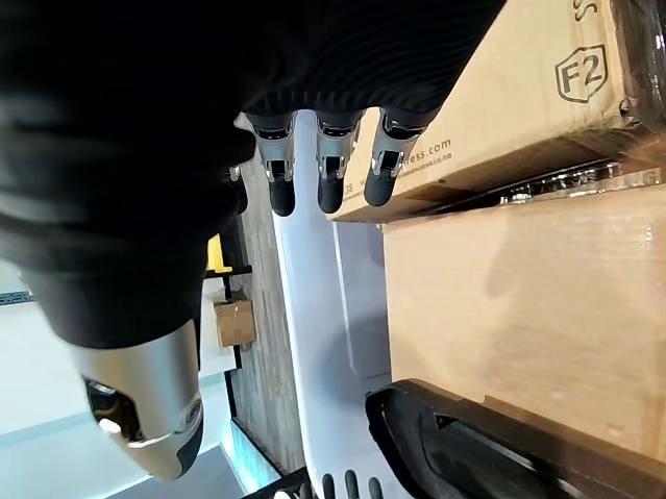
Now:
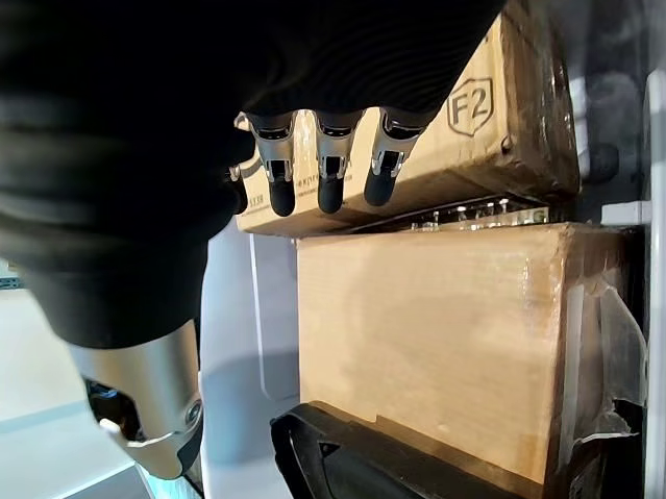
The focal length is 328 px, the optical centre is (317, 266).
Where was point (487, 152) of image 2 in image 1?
[603, 116]
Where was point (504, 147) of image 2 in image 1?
[623, 109]
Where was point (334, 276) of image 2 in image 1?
[425, 255]
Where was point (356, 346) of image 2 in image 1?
[454, 321]
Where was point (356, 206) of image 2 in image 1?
[453, 184]
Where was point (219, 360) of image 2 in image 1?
[309, 343]
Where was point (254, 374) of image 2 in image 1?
[345, 354]
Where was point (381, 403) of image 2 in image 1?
[485, 375]
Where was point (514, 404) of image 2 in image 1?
[640, 366]
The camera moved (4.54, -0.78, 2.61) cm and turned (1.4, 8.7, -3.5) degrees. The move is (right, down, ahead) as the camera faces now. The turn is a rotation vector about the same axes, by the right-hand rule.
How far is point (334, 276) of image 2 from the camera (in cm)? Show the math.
Same point in image 1: (425, 255)
Lens distortion: small
Without the rotation = (425, 255) rotated by (-1.4, -8.7, 3.5) degrees = (372, 268)
Shift in x = 372 - 334 = 38 px
Pixels from centre = 372 - 317 = 55 px
Depth = (focal length * move right - pixels from centre * move ahead) / shift = (328 * 4.54 - 55 * 2.61) / 38 = (1489.12 - 143.55) / 38 = 1345.57 / 38 = 35.4 cm
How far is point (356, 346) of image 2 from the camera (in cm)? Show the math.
Same point in image 1: (454, 321)
Lens distortion: small
Without the rotation = (454, 321) rotated by (-1.4, -8.7, 3.5) degrees = (395, 333)
Shift in x = 395 - 356 = 39 px
Pixels from centre = 395 - 317 = 78 px
Depth = (focal length * move right - pixels from centre * move ahead) / shift = (328 * 4.54 - 78 * 2.61) / 39 = (1489.12 - 203.58) / 39 = 1285.54 / 39 = 33.0 cm
